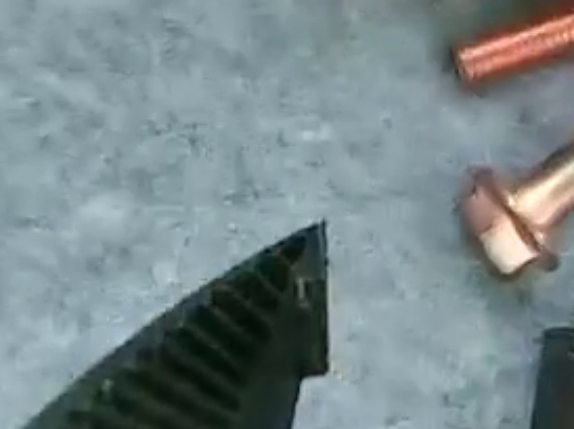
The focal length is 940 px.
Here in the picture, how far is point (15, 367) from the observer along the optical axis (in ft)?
0.548

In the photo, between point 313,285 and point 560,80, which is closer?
point 313,285

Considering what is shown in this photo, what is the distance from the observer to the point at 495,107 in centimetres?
15.9

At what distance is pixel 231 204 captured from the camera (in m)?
0.162

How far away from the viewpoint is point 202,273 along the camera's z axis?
0.538ft

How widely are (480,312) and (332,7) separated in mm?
59

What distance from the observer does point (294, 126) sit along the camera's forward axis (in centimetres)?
16.0

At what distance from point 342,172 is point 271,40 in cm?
2.5

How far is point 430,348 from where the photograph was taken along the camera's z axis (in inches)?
6.51

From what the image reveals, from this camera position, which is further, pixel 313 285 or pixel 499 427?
pixel 499 427

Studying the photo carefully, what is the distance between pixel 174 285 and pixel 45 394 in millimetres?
28

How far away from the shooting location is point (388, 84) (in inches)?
6.23

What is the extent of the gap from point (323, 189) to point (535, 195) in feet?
0.118

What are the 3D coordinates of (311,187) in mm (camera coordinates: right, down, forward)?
(4, -5, 161)

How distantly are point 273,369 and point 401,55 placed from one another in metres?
0.069

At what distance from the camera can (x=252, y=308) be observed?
4.40 inches

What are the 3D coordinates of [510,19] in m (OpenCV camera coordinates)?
(0.038, -0.033, 0.156)

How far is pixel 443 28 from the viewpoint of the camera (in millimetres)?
157

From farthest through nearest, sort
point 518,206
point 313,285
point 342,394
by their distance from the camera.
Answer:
point 342,394 → point 518,206 → point 313,285

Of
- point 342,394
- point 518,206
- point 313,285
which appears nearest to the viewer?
point 313,285

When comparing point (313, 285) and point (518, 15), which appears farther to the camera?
point (518, 15)

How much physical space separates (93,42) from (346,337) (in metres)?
0.066

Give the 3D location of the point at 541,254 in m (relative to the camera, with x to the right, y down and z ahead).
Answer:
(0.040, 0.006, 0.148)
